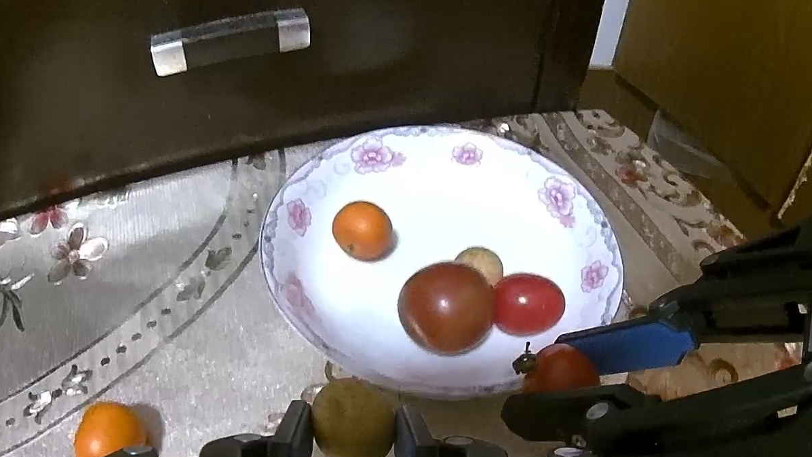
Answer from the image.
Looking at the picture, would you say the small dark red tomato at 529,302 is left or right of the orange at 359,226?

Right.

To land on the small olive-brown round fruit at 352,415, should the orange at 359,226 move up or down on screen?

Down.

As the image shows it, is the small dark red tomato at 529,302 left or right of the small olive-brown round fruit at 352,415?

Right.

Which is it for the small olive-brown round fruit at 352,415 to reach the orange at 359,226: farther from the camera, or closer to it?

Farther.

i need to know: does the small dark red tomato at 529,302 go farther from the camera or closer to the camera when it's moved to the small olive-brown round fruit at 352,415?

Closer.

